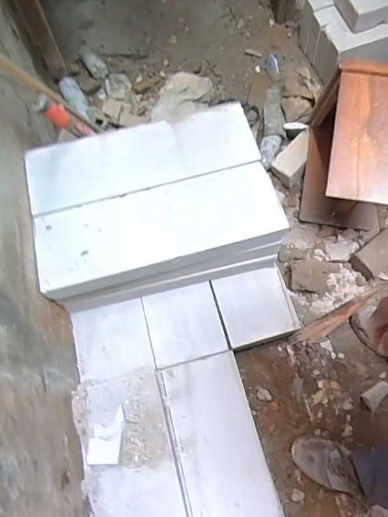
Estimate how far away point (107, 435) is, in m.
0.86
